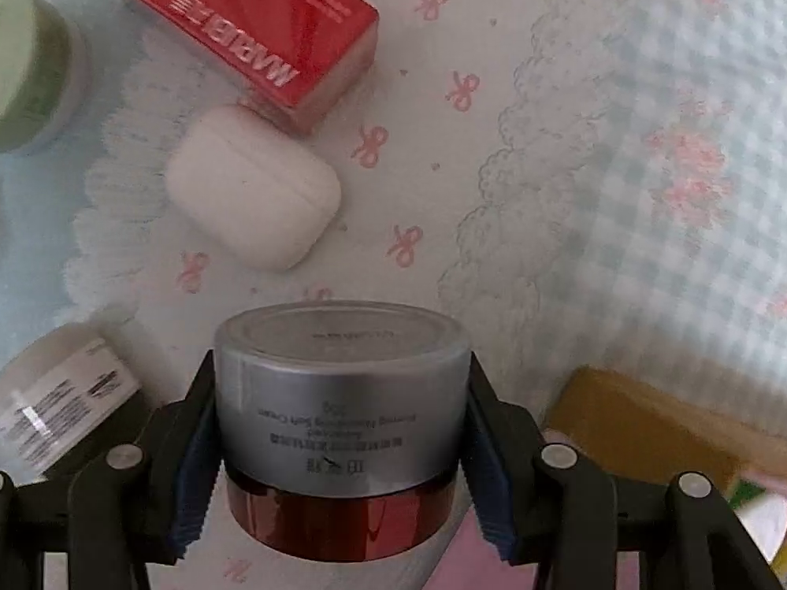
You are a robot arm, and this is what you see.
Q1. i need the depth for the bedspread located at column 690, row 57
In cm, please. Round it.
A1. About 16 cm from the camera.

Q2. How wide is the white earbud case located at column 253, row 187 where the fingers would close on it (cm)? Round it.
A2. Maybe 6 cm.

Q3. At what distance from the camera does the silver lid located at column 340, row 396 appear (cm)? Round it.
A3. The silver lid located at column 340, row 396 sits about 8 cm away.

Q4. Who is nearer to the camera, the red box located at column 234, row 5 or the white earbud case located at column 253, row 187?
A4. The red box is nearer the lens.

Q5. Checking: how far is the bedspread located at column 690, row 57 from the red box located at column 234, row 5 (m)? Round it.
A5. ~0.19 m

